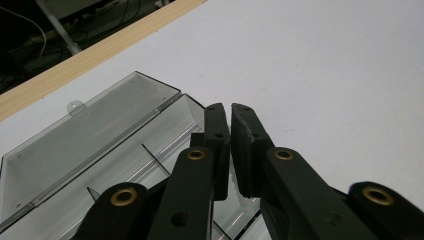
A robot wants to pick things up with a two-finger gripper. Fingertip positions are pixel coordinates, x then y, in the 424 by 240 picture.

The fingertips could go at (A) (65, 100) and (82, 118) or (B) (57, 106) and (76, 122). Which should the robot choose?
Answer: A

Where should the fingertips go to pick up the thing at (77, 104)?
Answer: [[66, 102], [83, 115]]

